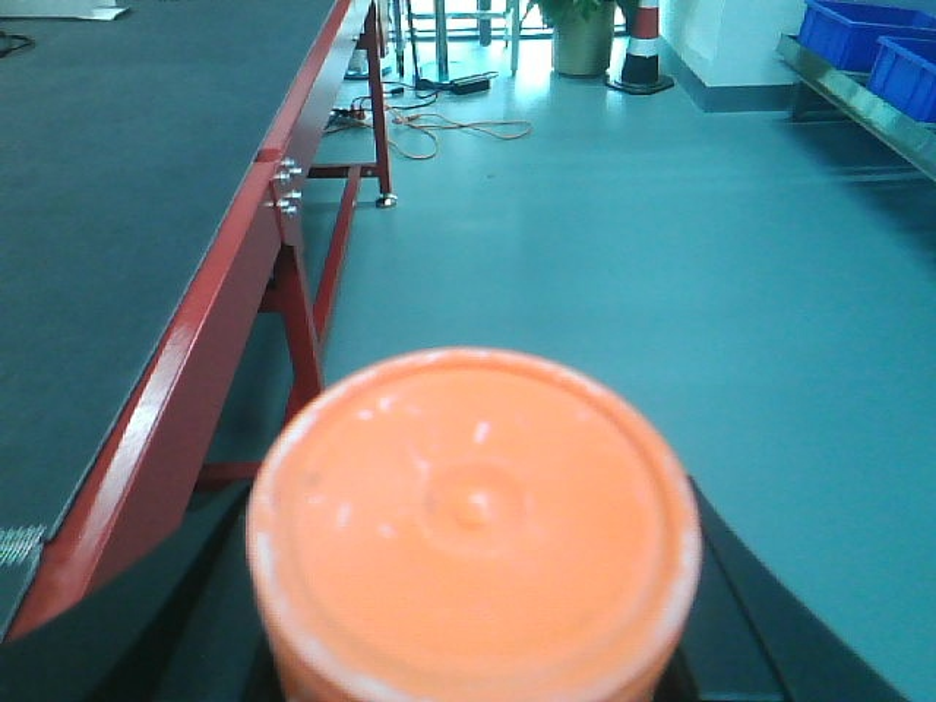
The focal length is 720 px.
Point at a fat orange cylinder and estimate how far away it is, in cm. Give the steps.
Position in the image: (474, 514)
Edges: (247, 525), (698, 525)
Apparent span = 698 − 247 = 451 px
True span ≈ 5.3 cm
Depth = focal length × true span ÷ apparent span = 720 × 5.3 ÷ 451 = 8.5 cm
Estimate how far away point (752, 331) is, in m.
1.942
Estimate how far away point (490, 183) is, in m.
2.614
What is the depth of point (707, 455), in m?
1.598
